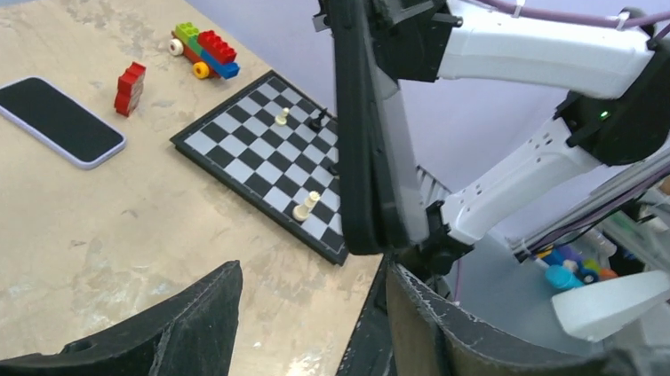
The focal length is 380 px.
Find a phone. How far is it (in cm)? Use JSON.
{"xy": [27, 100], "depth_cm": 48.7}
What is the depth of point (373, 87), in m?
0.132
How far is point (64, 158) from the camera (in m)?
0.477
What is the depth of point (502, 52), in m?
0.335
